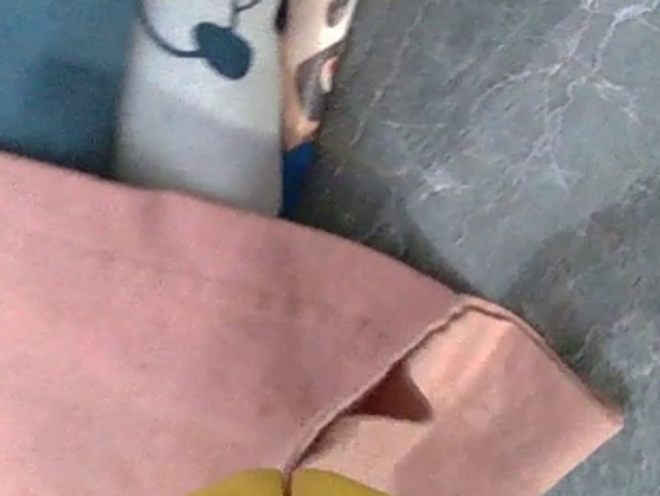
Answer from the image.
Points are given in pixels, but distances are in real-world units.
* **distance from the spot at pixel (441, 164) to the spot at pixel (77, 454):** 13.0cm
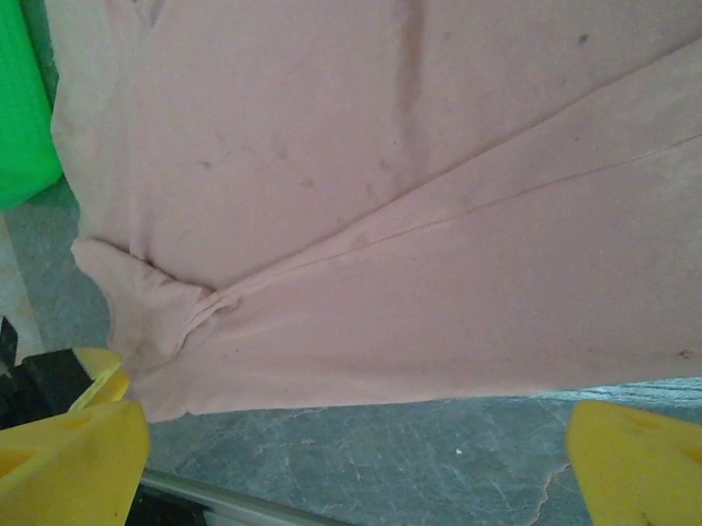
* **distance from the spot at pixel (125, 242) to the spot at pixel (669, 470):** 48.8cm
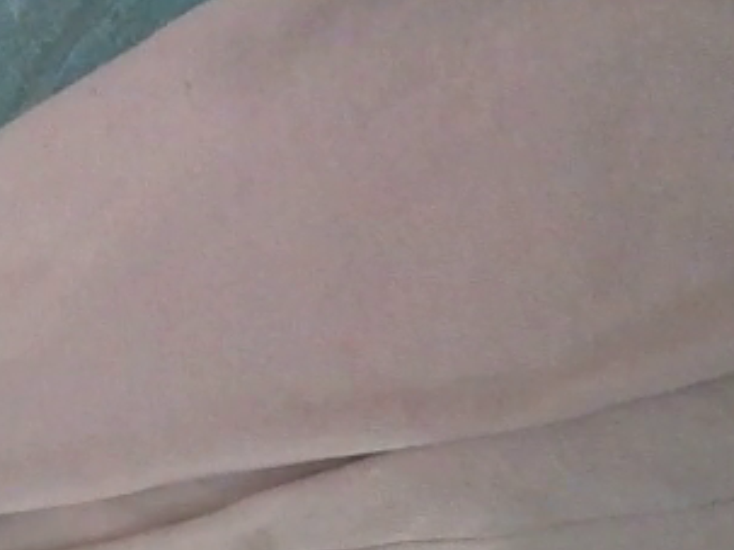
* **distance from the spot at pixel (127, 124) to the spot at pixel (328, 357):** 7.8cm
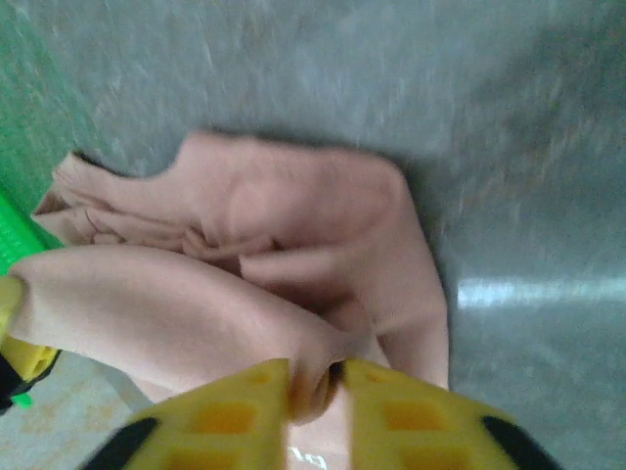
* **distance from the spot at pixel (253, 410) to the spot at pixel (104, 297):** 13.8cm
